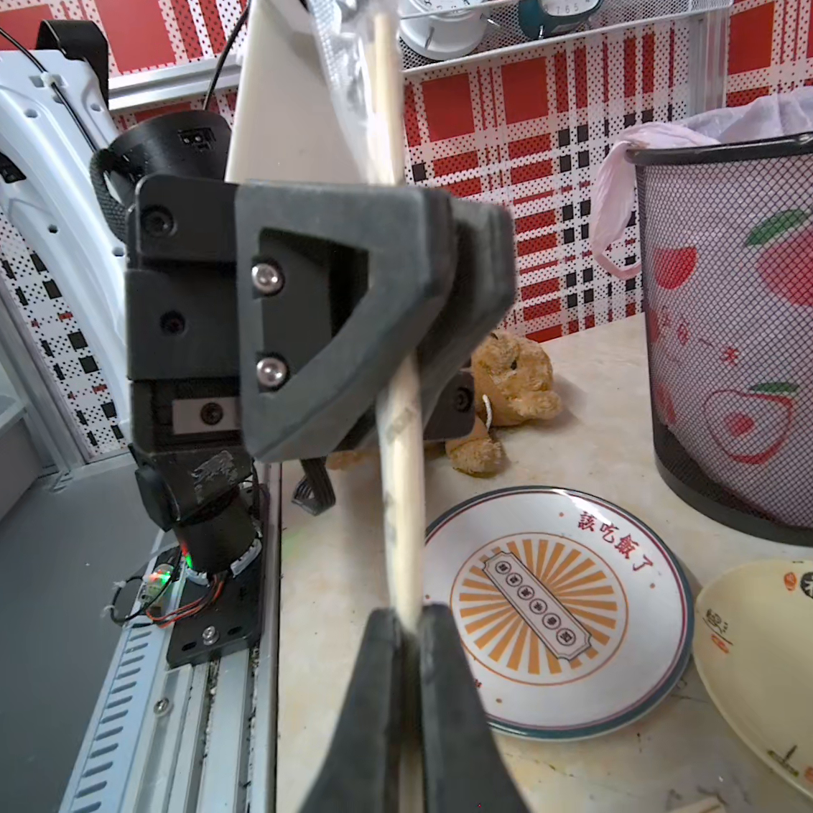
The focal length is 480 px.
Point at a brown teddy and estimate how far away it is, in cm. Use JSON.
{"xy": [513, 371], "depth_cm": 53.9}
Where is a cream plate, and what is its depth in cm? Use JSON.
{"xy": [561, 584], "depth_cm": 36.4}
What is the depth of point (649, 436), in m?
0.512
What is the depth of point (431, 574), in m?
0.385
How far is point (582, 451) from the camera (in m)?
0.509
